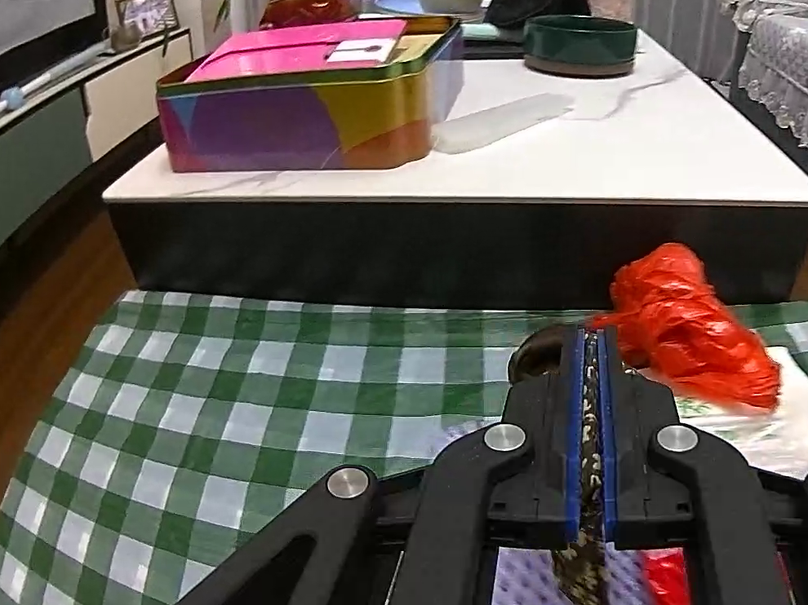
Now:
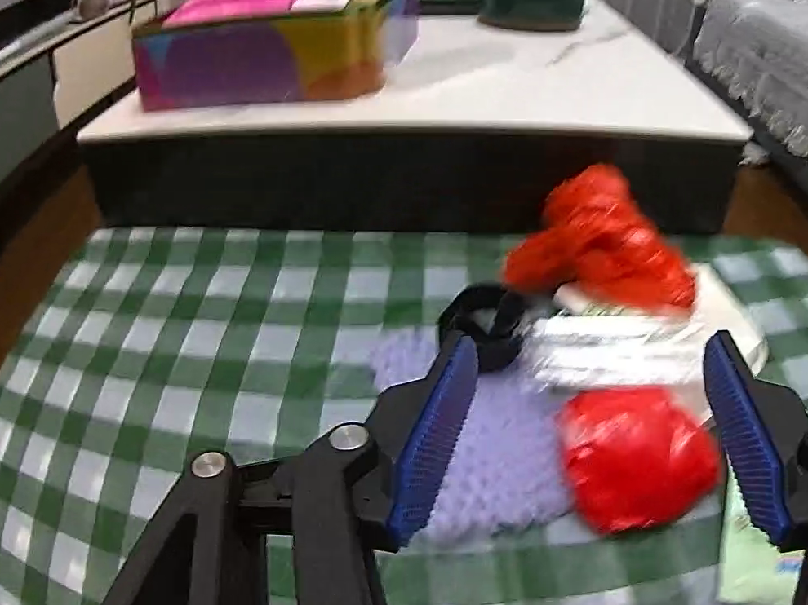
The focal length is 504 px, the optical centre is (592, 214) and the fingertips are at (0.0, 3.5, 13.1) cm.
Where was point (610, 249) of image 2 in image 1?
[688, 339]
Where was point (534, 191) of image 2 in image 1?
[598, 260]
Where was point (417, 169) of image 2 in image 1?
[472, 242]
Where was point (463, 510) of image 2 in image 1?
out of view
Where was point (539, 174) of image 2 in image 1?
[603, 239]
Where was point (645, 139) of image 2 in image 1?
[715, 206]
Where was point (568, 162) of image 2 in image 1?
[633, 226]
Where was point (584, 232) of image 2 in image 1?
[660, 321]
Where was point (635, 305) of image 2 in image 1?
[714, 401]
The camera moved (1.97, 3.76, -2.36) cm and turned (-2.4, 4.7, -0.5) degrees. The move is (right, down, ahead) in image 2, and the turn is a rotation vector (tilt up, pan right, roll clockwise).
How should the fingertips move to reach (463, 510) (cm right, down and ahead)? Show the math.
In image 1: out of view, so can't triangulate
Depth by eye ≈ 19.1 cm
Right of the camera ≈ -5.8 cm
Down from the camera ≈ 13.2 cm
From the fingertips = (right, down, depth) - fingertips = (-5.8, 13.2, 19.1) - (0.0, 3.5, 13.1) = (-5.8, 9.7, 6.0) cm
Between the fingers? no
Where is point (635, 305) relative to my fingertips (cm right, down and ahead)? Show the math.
In image 1: (714, 401)
Lens distortion: too large to triangulate
Depth by eye ≈ 28.2 cm
Right of the camera = (x - centre x) * depth / focal length = (635 - 592) * 28.2 / 504 = 2.4 cm
Down from the camera = (y - centre y) * depth / focal length = (305 - 214) * 28.2 / 504 = 5.1 cm
From the fingertips = (right, down, depth) - fingertips = (2.4, 5.1, 28.2) - (0.0, 3.5, 13.1) = (2.4, 1.6, 15.1) cm
Between the fingers? no
